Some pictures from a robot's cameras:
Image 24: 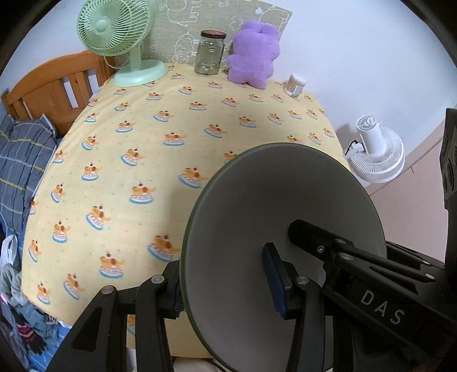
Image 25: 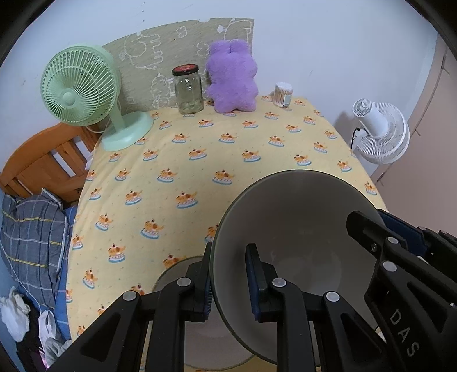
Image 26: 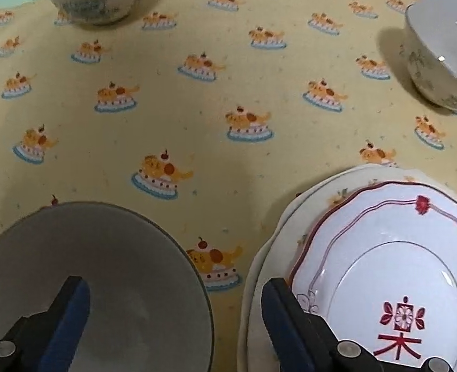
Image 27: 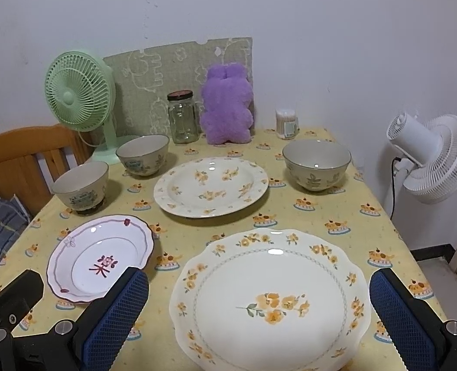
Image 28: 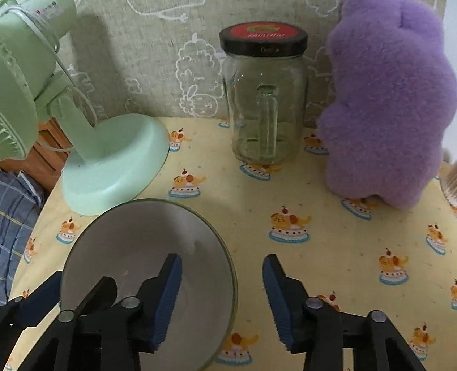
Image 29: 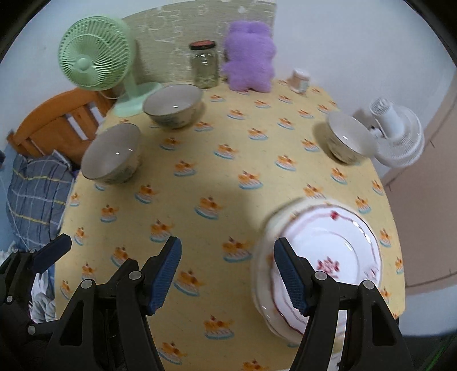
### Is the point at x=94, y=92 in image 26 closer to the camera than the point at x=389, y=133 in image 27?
Yes.

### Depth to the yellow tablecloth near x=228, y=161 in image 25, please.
About 36.8 centimetres.

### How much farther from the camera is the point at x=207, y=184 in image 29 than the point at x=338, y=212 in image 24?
17.9 centimetres.

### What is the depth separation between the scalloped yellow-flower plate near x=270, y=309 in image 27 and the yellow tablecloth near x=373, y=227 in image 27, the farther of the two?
About 10.0 centimetres.

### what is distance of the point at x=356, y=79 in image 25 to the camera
About 50.6 centimetres.

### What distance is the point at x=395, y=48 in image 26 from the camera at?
About 33.1 centimetres.

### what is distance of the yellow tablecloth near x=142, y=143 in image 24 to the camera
About 27.6 centimetres.

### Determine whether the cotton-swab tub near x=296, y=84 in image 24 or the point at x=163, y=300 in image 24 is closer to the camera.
The point at x=163, y=300 in image 24.

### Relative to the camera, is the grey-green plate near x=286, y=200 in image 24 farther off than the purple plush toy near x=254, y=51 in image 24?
No.

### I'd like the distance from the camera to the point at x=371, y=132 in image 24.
About 45.3 centimetres.

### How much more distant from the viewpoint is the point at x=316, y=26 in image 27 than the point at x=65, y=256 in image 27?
About 27.6 centimetres.

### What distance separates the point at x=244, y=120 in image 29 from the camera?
About 36.4 centimetres.

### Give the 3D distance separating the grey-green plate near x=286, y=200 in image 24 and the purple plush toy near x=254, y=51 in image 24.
About 45.8 centimetres.

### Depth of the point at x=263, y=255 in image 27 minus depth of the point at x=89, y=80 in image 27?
About -18.6 centimetres.

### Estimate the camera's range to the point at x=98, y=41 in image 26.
About 30.1 centimetres.

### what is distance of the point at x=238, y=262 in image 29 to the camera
About 23.0 centimetres.

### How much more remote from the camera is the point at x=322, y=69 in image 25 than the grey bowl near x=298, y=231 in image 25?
About 35.0 centimetres.

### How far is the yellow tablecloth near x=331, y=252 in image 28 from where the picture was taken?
About 17.8 centimetres.

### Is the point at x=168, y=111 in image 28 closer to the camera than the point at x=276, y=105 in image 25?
Yes.

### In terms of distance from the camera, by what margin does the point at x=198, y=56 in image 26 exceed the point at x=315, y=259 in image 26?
About 12.8 centimetres.

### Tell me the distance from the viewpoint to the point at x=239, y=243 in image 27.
About 34.0 centimetres.

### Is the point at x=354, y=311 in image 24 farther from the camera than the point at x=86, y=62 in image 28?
No.

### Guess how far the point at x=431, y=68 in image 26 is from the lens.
About 24.1 centimetres.

